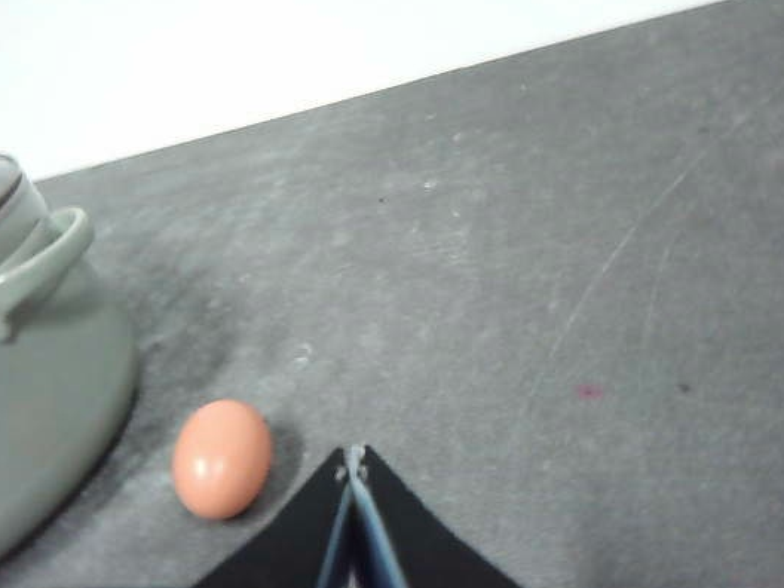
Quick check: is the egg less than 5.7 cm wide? yes
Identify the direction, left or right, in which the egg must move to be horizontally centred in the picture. right
